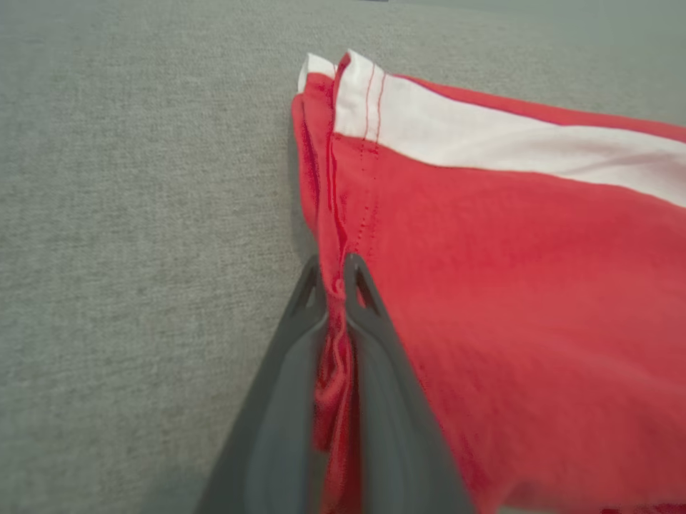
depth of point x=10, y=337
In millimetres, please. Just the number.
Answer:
82
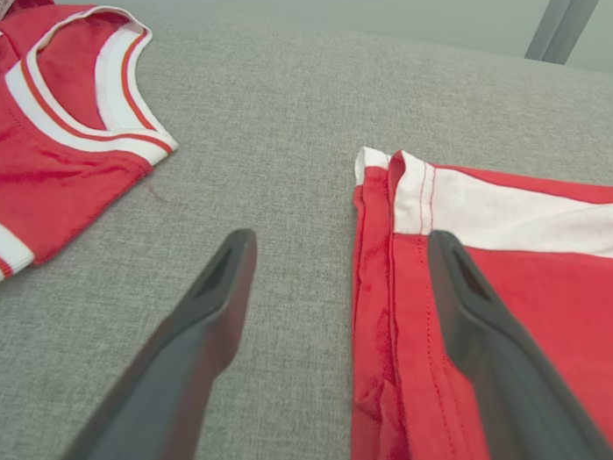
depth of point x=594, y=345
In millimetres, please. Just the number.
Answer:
155
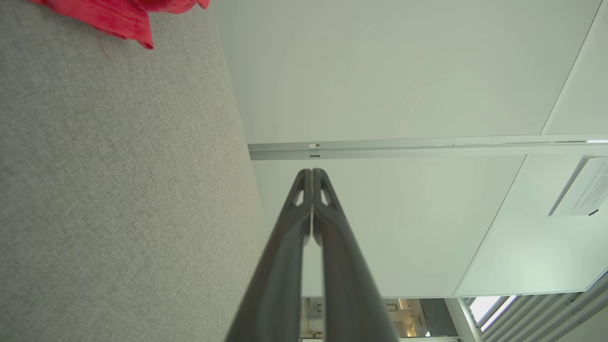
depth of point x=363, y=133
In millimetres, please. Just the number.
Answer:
749
